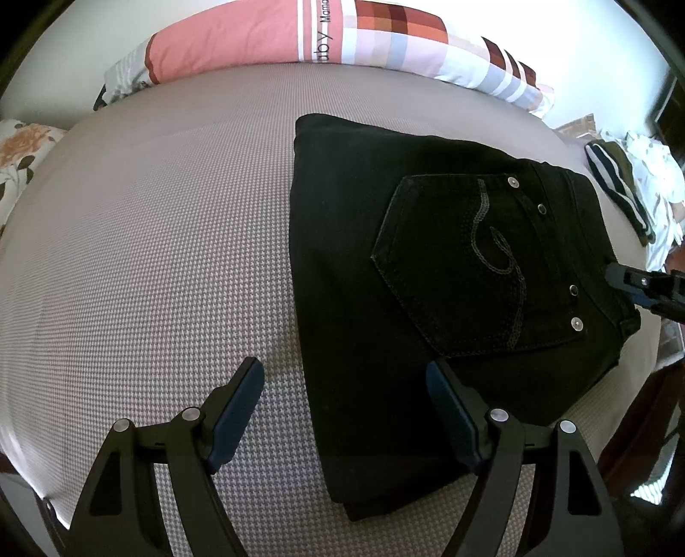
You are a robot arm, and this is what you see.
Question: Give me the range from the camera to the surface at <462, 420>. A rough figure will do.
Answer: About 7 cm.

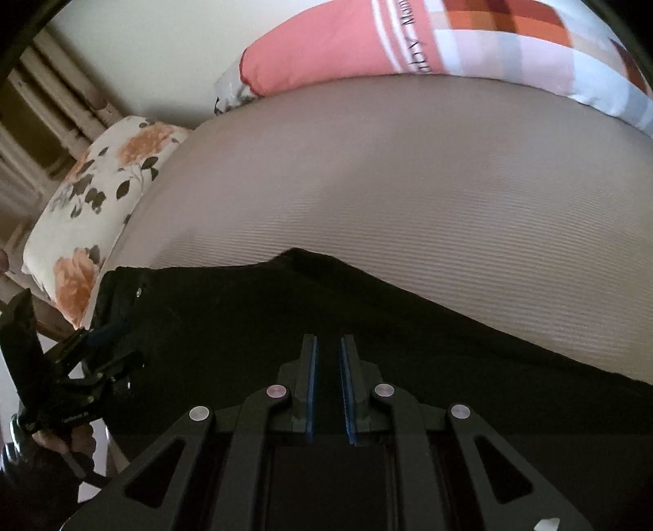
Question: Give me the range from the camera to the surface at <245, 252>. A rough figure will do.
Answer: About 22 cm.

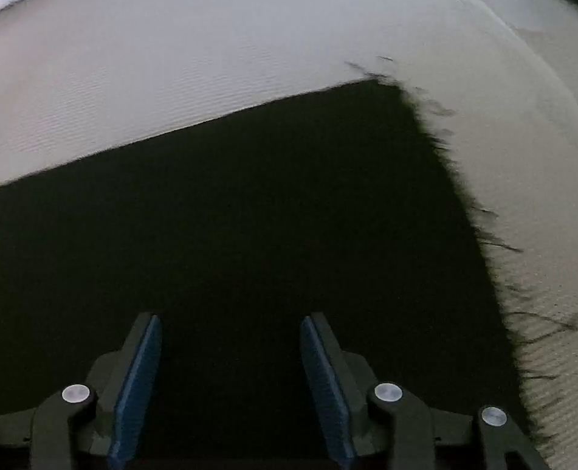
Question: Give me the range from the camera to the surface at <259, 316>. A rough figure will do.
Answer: About 14 cm.

